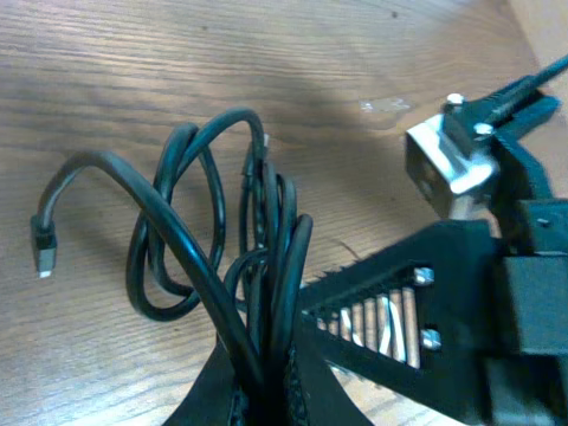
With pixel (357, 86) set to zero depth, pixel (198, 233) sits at -6 inches.
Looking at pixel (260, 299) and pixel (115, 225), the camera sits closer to pixel (260, 299).
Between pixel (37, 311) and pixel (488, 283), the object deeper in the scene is pixel (37, 311).
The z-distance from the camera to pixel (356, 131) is 16 inches.
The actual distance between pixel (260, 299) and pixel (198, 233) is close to 8 inches.
